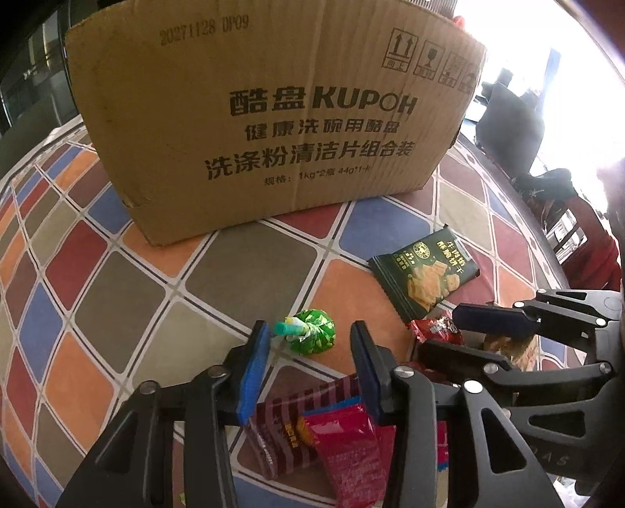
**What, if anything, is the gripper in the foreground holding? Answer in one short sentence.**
The gripper isn't holding anything.

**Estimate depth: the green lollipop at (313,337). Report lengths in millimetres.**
110 millimetres

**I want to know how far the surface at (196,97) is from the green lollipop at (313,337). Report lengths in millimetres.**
117 millimetres

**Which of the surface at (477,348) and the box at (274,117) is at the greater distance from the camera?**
The surface at (477,348)

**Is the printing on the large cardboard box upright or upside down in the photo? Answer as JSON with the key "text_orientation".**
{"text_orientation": "upright"}

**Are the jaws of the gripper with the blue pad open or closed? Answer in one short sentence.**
The gripper's jaws are open.

